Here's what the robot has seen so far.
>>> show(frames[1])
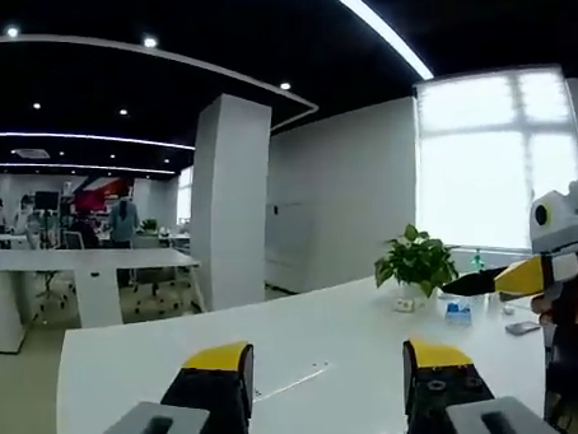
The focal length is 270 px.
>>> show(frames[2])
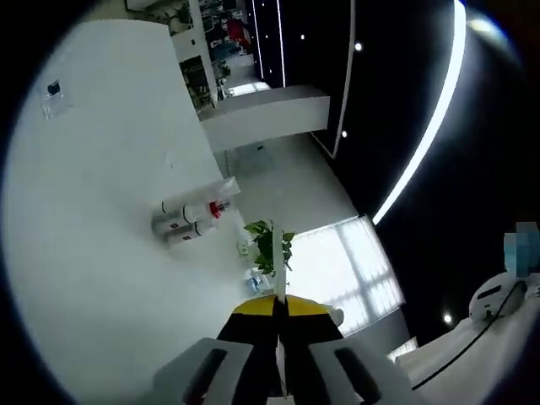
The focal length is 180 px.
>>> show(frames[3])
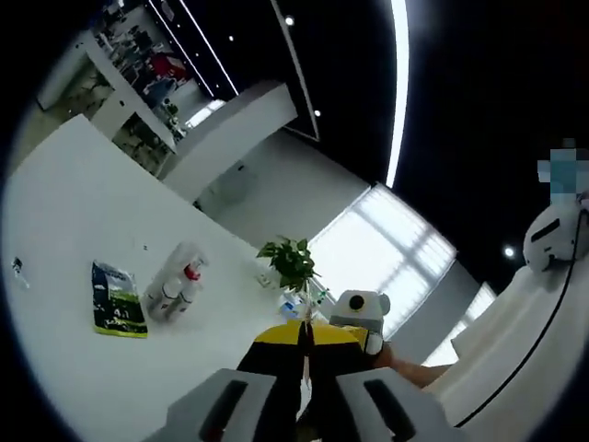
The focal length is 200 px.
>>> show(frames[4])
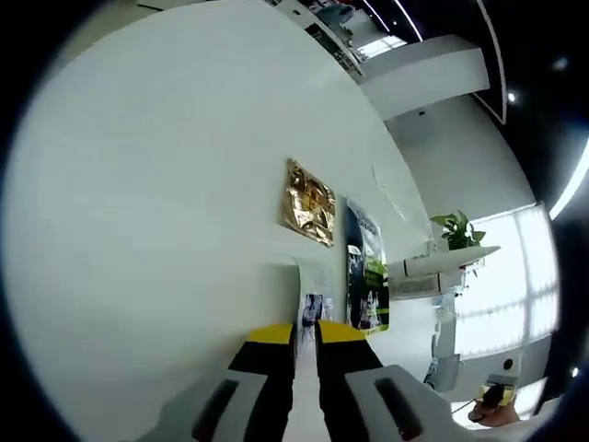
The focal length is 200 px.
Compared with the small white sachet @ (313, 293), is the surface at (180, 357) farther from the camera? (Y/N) N
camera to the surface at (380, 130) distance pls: 0.60 metres
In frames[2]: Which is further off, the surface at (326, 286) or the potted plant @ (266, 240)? the surface at (326, 286)
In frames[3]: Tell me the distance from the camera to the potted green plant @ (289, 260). 1.09 metres
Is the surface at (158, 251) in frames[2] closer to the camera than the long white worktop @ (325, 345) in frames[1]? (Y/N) Y
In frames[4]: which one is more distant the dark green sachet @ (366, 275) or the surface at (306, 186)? the dark green sachet @ (366, 275)
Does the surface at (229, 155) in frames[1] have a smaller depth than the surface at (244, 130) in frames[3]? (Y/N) N
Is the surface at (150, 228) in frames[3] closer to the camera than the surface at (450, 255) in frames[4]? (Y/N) N
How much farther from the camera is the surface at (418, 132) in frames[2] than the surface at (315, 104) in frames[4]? 1.23 metres
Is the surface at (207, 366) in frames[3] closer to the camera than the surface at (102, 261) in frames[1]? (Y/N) Y
